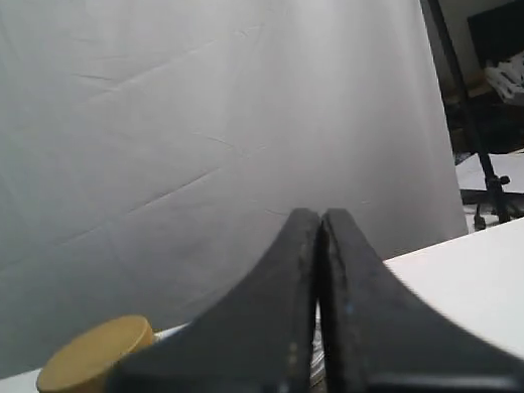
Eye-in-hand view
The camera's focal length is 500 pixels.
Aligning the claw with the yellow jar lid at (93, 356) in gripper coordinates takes 18.4 centimetres to the left and 25.1 centimetres down.
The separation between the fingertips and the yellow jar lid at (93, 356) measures 38.7 centimetres.
